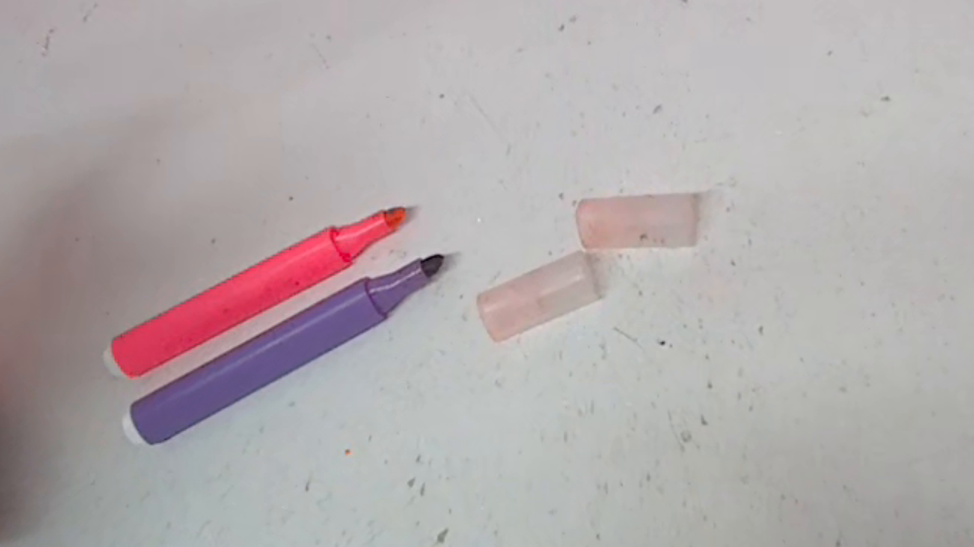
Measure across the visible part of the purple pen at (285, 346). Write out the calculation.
Real span ≈ 12.1 cm
Endpoints: (129, 432), (443, 261)
Span in the image = sqrt((443 - 129)^2 + (432 - 261)^2) = 358 px
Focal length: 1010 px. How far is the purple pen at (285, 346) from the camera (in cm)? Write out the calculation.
Depth = focal length * real span / span in the image = 1010 * 12.1 / 358 = 34.1 cm
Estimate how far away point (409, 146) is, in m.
0.391
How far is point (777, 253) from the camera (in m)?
0.298
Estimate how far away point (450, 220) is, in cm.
35.9
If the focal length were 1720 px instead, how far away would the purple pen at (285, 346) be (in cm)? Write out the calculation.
Depth = focal length * real span / span in the image = 1720 * 12.1 / 358 = 58.1 cm
